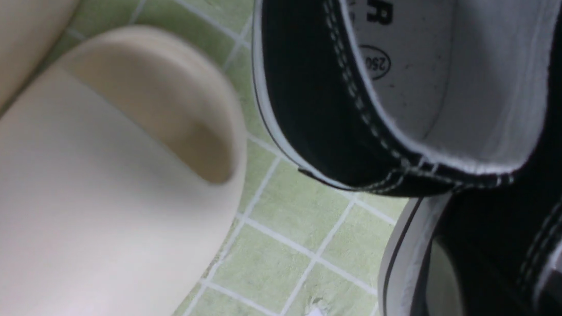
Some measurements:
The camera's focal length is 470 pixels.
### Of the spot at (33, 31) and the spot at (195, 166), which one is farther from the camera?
The spot at (195, 166)

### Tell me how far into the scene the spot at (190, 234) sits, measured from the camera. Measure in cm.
20.3 centimetres

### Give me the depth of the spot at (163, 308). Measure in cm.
20.8 centimetres

